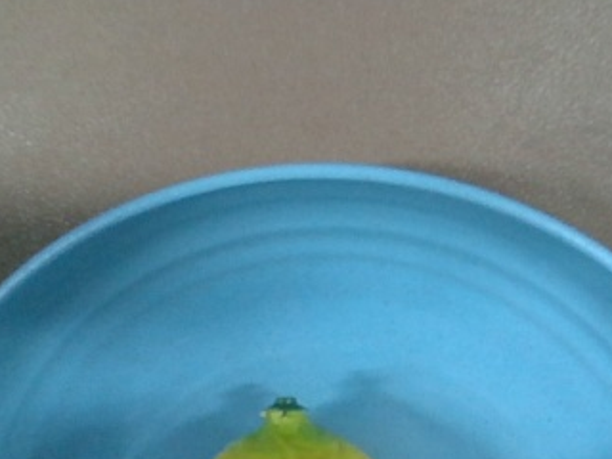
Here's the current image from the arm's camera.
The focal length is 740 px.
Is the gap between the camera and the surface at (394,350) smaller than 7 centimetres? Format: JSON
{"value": false}

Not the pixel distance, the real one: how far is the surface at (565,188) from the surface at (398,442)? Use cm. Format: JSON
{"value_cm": 6.5}

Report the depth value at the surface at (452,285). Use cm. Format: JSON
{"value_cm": 14.7}

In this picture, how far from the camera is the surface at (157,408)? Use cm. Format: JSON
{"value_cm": 16.2}

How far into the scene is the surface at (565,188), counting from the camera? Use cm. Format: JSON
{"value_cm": 15.6}

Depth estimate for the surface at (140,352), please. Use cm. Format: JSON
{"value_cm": 15.8}

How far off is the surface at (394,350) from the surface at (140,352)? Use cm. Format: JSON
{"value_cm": 5.4}

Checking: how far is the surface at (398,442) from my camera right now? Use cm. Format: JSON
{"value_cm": 15.5}

